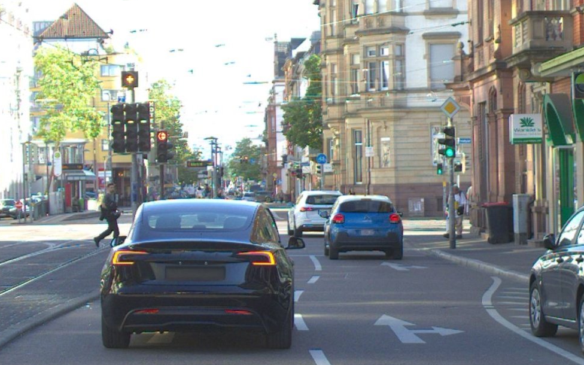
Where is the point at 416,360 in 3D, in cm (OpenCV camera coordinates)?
(114, 162, 1878)

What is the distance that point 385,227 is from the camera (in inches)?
1820

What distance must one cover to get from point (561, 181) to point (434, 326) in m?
27.6

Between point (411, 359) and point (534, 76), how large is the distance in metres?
29.1

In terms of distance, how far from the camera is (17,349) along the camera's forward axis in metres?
19.8

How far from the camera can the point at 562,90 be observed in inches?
1938

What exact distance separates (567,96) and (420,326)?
75.6 ft

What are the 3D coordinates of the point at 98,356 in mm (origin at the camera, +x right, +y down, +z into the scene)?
(-1801, 1608, 19074)

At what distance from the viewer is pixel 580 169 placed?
47616 millimetres

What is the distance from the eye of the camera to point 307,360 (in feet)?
61.3

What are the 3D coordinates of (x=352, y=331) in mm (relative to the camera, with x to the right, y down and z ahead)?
(674, 1647, 22734)

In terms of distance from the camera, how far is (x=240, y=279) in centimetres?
1849

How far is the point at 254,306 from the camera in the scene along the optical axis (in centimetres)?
1868

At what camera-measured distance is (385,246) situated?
46519mm

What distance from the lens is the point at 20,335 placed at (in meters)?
20.8

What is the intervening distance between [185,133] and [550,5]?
387 inches

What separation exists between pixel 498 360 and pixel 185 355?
9.61 feet
